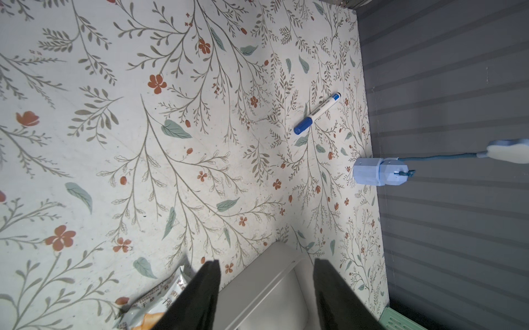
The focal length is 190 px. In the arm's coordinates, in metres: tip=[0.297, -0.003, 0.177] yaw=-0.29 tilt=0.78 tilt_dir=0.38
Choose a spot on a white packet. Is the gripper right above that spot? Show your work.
White packet: at (146, 312)
Spot straight below the gripper: (181, 208)
Error right in the image ~ -0.038 m
Error up in the image ~ -0.094 m
Image right, in the arm's axes = (cos(yaw), sin(yaw)) = (cos(-0.29), sin(-0.29)) = (0.958, -0.286)
Image up, in the arm's axes = (-sin(yaw), cos(yaw)) = (0.286, 0.958)
Move = error right * image right + error up * image up = -0.038 * (0.958, -0.286) + (-0.094) * (0.286, 0.958) = (-0.063, -0.079) m
Goal = tip + move = (0.297, -0.003) + (-0.063, -0.079) = (0.234, -0.082) m
Length of the move = sqrt((-0.063)**2 + (-0.079)**2) = 0.101 m
Lined up (within 0.02 m)? 0.101 >= 0.02, so no
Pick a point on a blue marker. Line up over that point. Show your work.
Blue marker: at (329, 102)
Spot straight below the gripper: (181, 208)
Error right in the image ~ 0.265 m
Error up in the image ~ 0.160 m
Image right, in the arm's axes = (cos(yaw), sin(yaw)) = (cos(-0.29), sin(-0.29)) = (0.958, -0.286)
Image up, in the arm's axes = (-sin(yaw), cos(yaw)) = (0.286, 0.958)
Move = error right * image right + error up * image up = 0.265 * (0.958, -0.286) + 0.160 * (0.286, 0.958) = (0.300, 0.077) m
Goal = tip + move = (0.297, -0.003) + (0.300, 0.077) = (0.597, 0.074) m
Length of the move = sqrt(0.300**2 + 0.077**2) = 0.310 m
Lined up before moving (within 0.02 m)? 0.310 >= 0.02, so no
